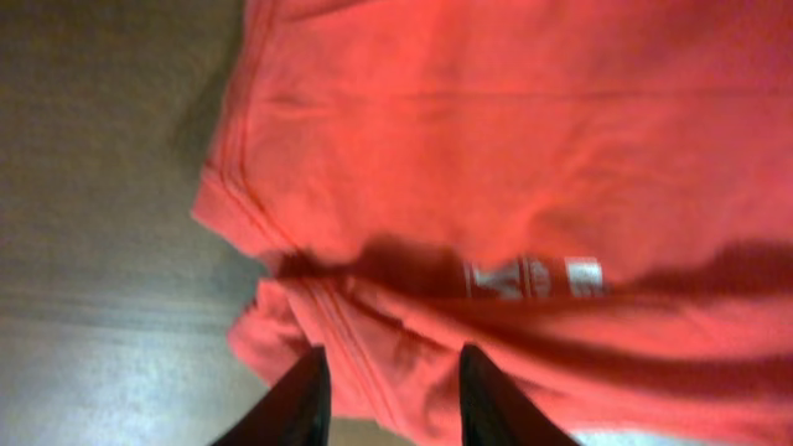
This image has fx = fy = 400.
vertical offset of the orange-red cloth @ <488, 131> from the tool axis in the gripper's own frame, in cm? Number only. Count down as positive. -2.7
What is the distance between the camera and the orange-red cloth @ <488, 131>, in cm? Number only. 19.1
What left-right shift would put the TCP in line with the orange-red cloth @ <488, 131>, in cm? Number only. Use signs: + is right. +4.4
